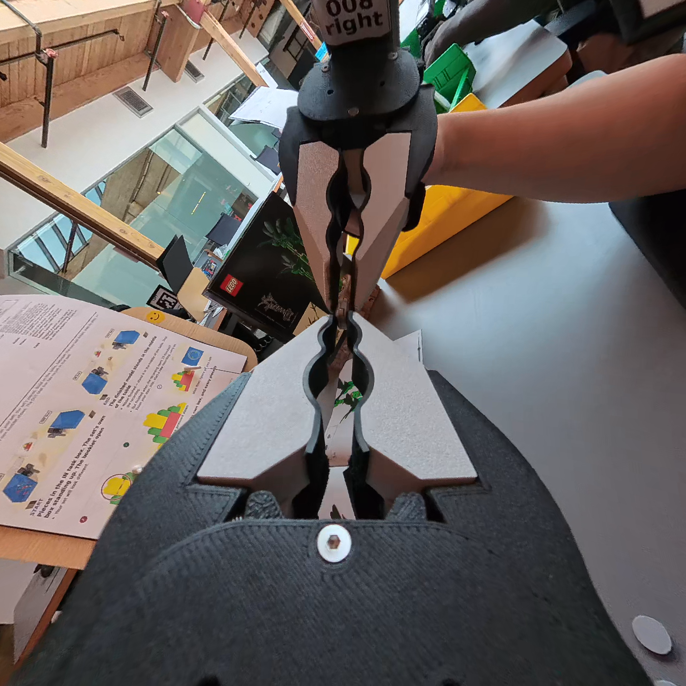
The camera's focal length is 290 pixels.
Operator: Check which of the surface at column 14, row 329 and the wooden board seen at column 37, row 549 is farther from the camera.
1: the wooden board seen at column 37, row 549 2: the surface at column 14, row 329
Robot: 2
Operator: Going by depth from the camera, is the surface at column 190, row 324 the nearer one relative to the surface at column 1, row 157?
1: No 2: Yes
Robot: 2
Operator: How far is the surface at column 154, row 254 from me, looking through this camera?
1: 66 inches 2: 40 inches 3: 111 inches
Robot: 3
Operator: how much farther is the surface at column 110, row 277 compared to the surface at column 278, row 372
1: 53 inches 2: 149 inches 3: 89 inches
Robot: 2
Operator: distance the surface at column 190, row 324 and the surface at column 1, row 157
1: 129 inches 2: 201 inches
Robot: 1
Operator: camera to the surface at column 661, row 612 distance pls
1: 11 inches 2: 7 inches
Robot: 2
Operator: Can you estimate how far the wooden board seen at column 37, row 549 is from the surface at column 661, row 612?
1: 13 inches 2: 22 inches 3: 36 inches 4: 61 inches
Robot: 2
